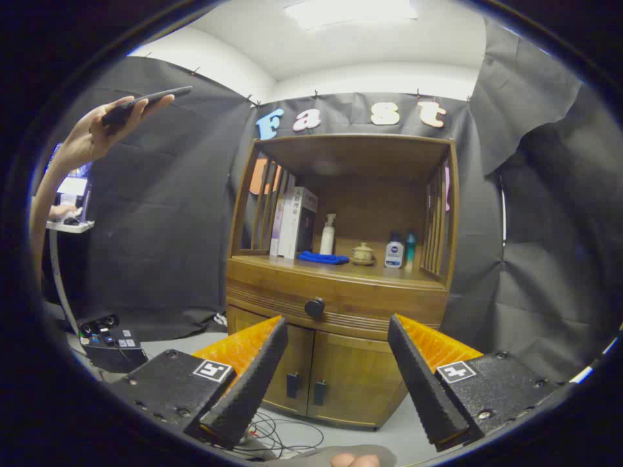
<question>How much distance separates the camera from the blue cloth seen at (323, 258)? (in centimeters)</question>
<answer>66.7 cm</answer>
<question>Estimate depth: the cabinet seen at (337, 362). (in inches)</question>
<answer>16.3 in</answer>
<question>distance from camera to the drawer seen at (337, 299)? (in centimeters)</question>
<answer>42.8 cm</answer>
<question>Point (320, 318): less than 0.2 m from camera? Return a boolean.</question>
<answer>false</answer>
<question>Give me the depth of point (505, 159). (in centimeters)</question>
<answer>57.4 cm</answer>
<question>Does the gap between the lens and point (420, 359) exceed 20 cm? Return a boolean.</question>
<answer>false</answer>
